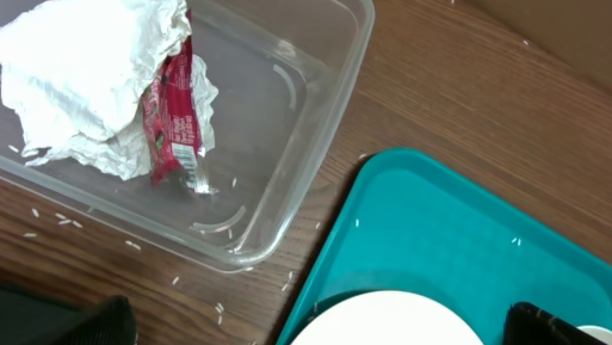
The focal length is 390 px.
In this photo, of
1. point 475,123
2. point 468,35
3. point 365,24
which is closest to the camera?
point 365,24

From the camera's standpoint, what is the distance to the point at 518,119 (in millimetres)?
384

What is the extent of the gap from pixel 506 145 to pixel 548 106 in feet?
0.26

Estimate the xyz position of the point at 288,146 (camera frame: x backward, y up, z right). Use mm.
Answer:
(-313, 21, -14)

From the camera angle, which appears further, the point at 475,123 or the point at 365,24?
the point at 475,123

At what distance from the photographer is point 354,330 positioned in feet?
0.91

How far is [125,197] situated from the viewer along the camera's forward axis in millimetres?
275

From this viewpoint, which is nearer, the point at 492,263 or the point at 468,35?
the point at 492,263

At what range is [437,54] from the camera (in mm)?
380

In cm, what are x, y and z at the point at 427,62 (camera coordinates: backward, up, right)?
(-37.4, 10.7, 11.9)

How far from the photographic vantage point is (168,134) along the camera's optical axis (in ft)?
0.86

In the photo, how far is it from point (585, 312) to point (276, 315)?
287 mm

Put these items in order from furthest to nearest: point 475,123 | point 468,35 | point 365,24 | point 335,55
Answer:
1. point 468,35
2. point 475,123
3. point 335,55
4. point 365,24

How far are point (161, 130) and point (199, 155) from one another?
40 millimetres

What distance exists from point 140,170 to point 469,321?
0.28m

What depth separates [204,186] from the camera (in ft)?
0.91

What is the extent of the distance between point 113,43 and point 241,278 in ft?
0.58

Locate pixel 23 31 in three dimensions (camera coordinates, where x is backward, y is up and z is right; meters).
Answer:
(-0.248, 0.088, -0.176)

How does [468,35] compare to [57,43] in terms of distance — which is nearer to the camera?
[57,43]

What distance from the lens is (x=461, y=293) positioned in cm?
31.8

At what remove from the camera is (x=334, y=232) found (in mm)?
291

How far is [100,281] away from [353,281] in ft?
0.58

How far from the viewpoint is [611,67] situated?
0.40 meters
